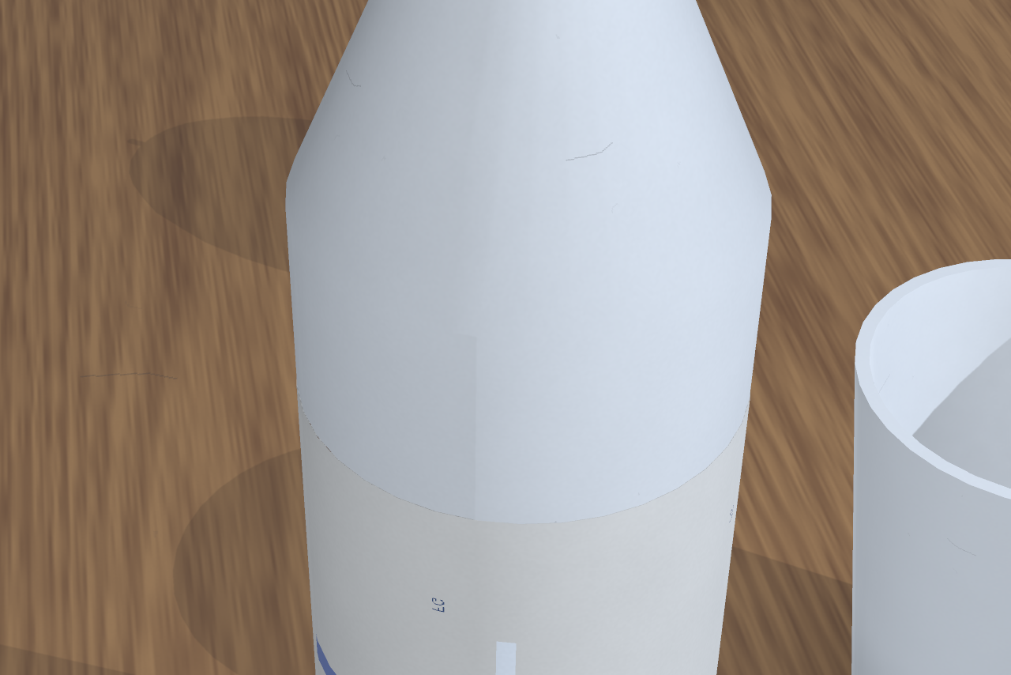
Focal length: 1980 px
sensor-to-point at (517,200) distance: 0.275 meters.
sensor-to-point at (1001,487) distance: 0.379 meters.
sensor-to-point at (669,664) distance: 0.337 meters.
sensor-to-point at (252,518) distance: 0.517 meters.
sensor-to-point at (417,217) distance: 0.279 meters.
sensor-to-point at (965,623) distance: 0.406 meters.
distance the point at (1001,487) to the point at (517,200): 0.148 meters.
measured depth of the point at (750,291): 0.301 meters.
